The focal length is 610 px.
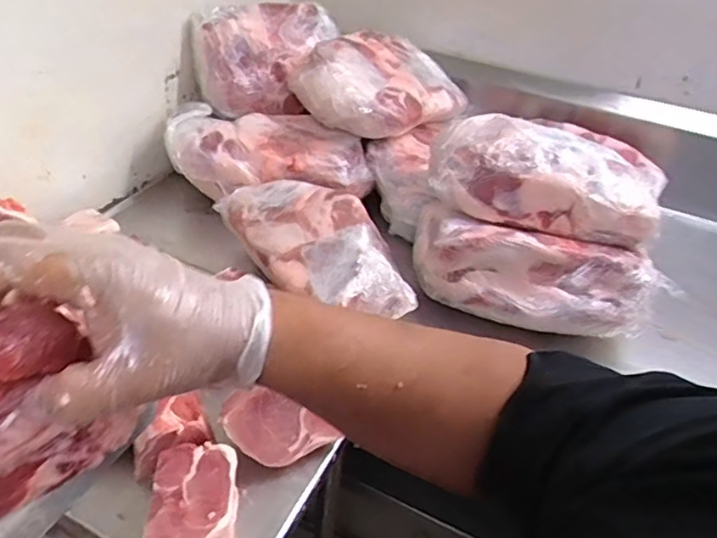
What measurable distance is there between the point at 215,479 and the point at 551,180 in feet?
2.066

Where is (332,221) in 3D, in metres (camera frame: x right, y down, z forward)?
(-0.040, -0.072, 0.919)

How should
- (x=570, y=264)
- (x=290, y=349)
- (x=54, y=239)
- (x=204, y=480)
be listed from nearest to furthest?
(x=54, y=239)
(x=290, y=349)
(x=204, y=480)
(x=570, y=264)

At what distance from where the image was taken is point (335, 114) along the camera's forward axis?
3.622ft

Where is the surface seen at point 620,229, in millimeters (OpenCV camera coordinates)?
(406, -61, 946)

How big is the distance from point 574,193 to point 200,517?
68.4cm

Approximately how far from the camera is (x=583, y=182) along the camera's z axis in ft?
3.061

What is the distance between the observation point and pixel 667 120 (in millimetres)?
1330

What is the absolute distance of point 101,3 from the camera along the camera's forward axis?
982 mm

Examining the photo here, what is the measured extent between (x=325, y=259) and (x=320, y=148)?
344 millimetres

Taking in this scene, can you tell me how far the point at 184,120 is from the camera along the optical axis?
112.8 centimetres

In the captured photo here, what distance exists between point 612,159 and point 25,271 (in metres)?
0.909

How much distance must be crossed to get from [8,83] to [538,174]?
803 millimetres

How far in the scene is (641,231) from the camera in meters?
0.950

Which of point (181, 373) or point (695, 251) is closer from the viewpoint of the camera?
point (181, 373)

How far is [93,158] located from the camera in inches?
42.42

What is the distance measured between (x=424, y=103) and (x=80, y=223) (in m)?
0.691

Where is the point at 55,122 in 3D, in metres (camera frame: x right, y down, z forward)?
(-0.492, -0.238, 0.990)

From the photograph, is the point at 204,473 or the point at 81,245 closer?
the point at 81,245

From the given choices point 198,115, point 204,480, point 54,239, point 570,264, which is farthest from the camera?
point 198,115

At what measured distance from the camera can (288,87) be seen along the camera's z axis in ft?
3.942

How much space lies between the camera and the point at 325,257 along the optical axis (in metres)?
0.882
